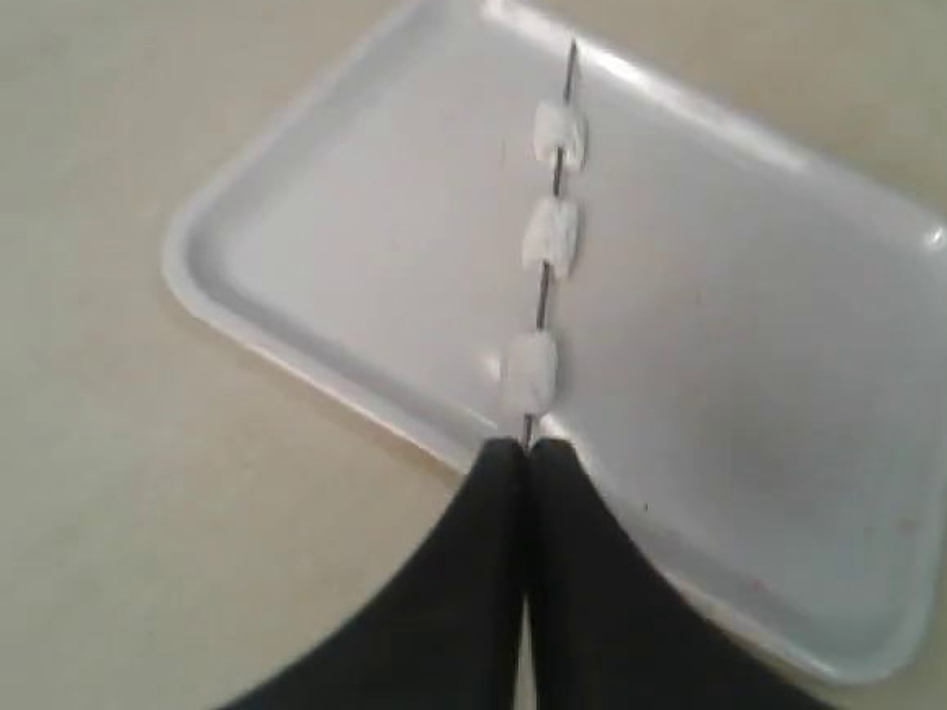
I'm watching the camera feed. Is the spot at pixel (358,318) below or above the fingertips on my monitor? The spot at pixel (358,318) appears above the fingertips in the picture.
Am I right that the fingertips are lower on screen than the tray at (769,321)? Yes.
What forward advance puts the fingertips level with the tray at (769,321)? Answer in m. Estimated 0.171 m.
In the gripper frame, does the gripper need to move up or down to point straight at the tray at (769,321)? To aim directly at the tray at (769,321), the end effector must shift, in its own frame, down.
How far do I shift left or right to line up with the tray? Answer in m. 0.090 m to the right to line up with the tray.
